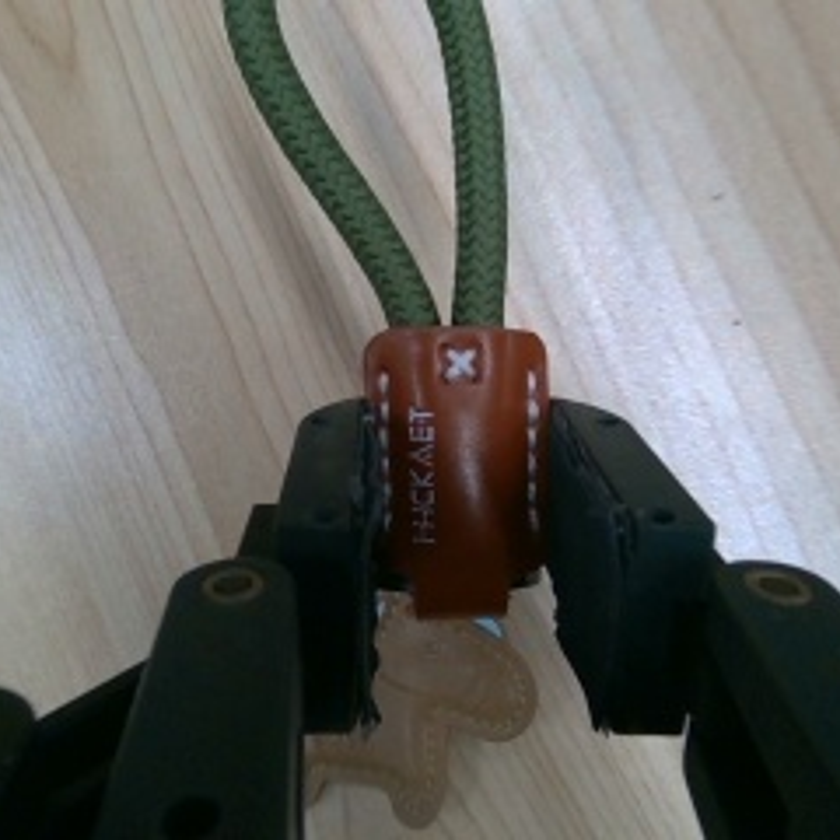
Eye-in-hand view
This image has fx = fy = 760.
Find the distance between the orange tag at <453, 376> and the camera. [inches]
around 3.2 in
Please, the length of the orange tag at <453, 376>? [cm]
around 3.2 cm
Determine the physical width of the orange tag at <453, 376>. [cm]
around 1.9 cm
